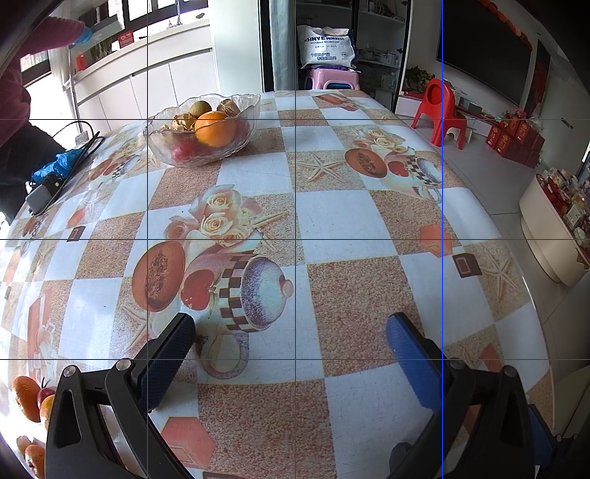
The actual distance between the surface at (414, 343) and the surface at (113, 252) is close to 20.4 cm.
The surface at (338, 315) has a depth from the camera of 11.6 cm.
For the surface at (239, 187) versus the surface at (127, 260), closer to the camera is the surface at (127, 260).
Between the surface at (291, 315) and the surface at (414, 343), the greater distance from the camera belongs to the surface at (291, 315).
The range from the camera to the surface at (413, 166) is 19.6 cm.
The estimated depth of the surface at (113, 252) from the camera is 14.0 cm.
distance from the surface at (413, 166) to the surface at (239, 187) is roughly 17.4 cm
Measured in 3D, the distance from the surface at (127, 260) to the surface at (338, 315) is 14.9 cm.
